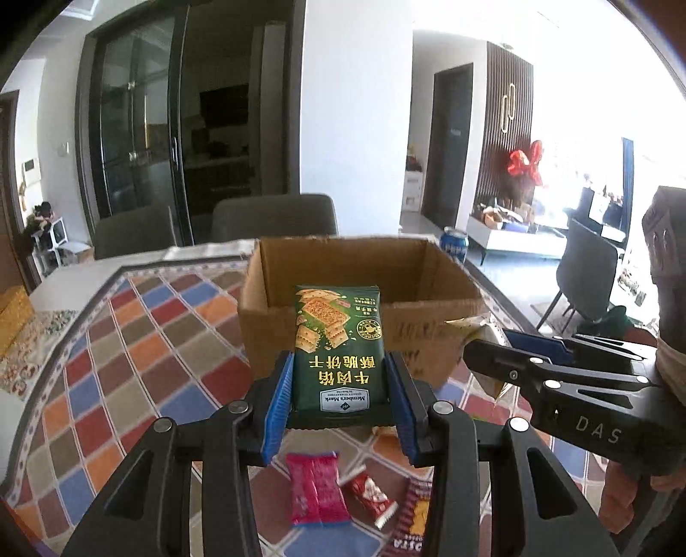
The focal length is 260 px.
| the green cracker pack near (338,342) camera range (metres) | 0.125 |
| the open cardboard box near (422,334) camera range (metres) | 0.233 |
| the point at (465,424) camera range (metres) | 0.067 |
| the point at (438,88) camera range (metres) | 2.463 |
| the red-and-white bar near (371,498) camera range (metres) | 0.182 |
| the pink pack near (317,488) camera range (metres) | 0.194 |
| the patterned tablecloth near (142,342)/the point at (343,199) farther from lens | point at (343,199) |
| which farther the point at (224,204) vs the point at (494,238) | point at (494,238) |
